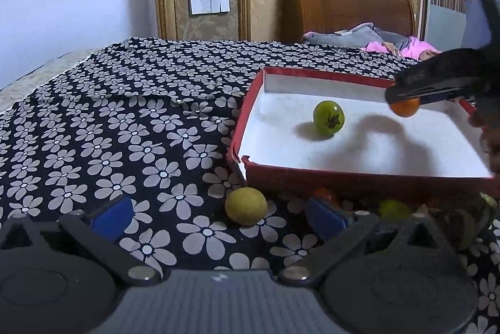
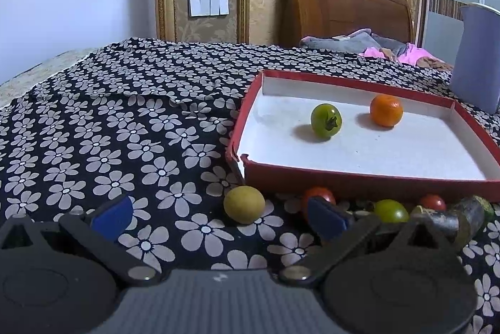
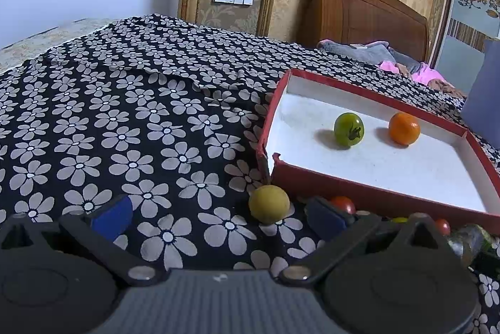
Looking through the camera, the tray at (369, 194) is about 17 cm away.
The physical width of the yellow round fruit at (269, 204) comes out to 3 cm.
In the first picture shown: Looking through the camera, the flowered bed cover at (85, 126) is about 29 cm away.
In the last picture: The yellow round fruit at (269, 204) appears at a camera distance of 16 cm.
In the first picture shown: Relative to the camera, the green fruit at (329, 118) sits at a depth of 24 cm.
